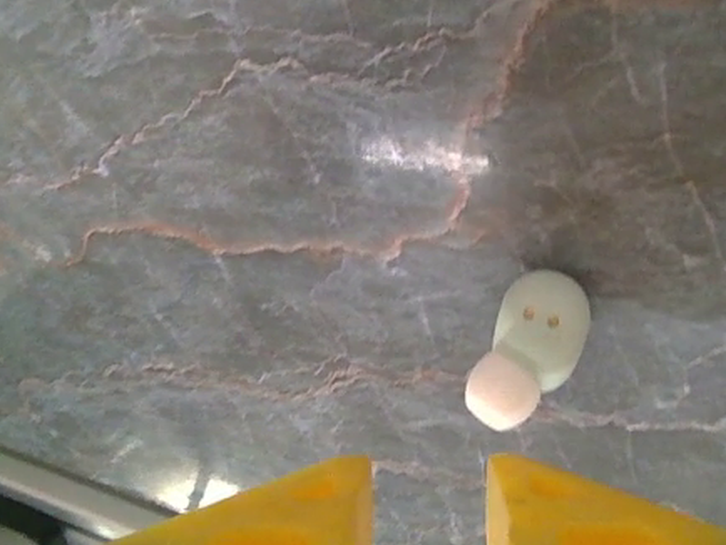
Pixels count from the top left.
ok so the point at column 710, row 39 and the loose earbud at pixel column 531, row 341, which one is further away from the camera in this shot The loose earbud at pixel column 531, row 341
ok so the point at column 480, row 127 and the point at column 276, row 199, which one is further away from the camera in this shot The point at column 276, row 199
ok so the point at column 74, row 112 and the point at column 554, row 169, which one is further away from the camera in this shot The point at column 74, row 112
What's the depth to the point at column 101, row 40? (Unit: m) 0.126 m
